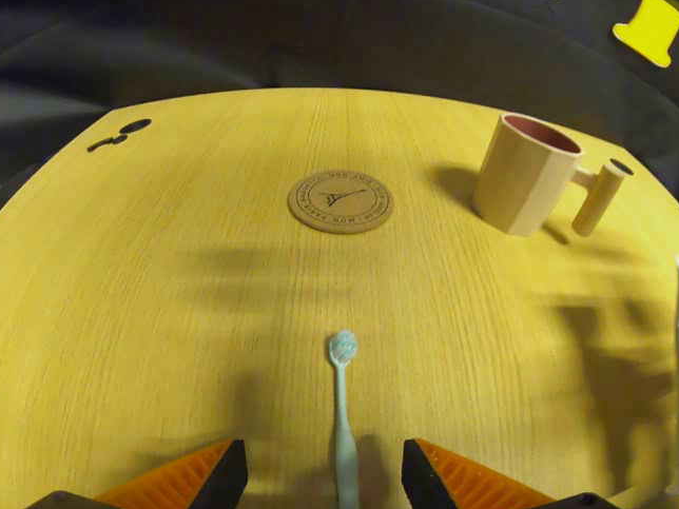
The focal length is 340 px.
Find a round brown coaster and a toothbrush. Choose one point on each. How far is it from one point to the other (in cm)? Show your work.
Round brown coaster: at (341, 199), depth ≈ 30.0 cm
Toothbrush: at (345, 341), depth ≈ 20.6 cm
Difference across the image ≈ 13.4 cm
Depth difference = 30.0 - 20.6 = 9.4 cm
Total distance = √(difference across the image² + depth difference²) = √(13.4² + 9.4²) = 16.4 cm
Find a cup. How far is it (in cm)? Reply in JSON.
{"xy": [532, 157], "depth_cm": 20.2}
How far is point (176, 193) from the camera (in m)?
0.306
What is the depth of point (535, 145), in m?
0.192
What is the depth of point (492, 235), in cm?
27.8
